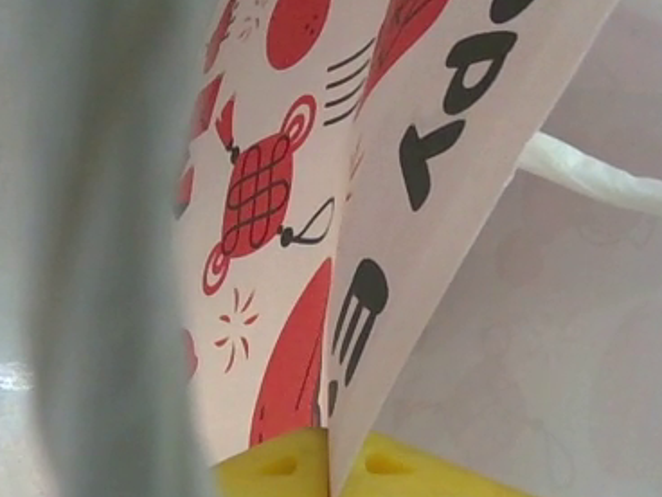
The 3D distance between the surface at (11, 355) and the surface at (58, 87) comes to 11.8 cm.
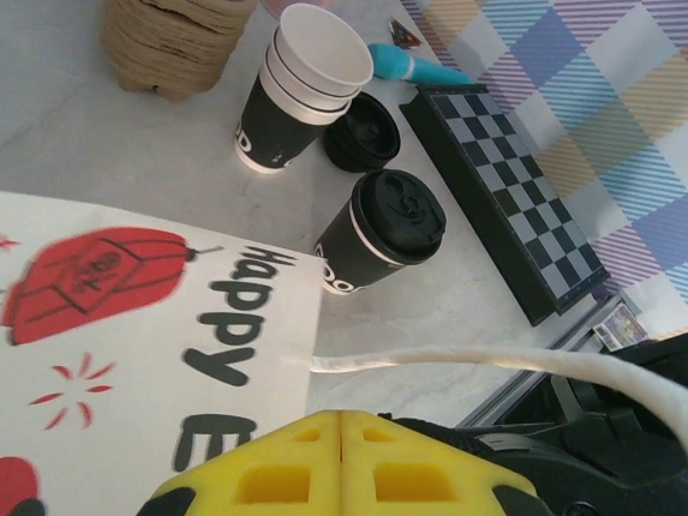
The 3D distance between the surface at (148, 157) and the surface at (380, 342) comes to 27.7 cm.
